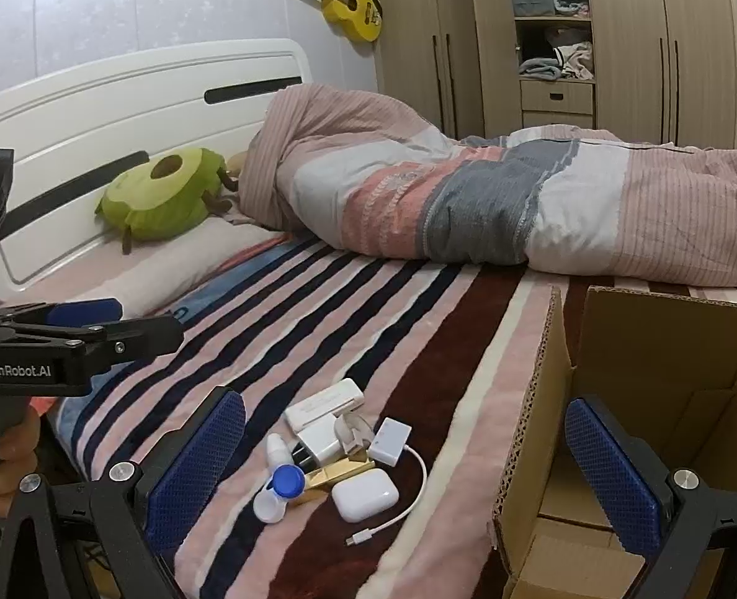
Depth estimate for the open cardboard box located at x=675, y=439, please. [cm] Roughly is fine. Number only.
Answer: 21
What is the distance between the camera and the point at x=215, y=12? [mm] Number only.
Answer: 1107
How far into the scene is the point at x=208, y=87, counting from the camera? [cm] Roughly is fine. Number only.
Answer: 111
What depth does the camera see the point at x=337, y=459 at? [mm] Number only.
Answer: 346
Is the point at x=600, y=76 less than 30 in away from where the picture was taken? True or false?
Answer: False.
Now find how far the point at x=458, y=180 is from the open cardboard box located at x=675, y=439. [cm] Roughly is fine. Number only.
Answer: 54
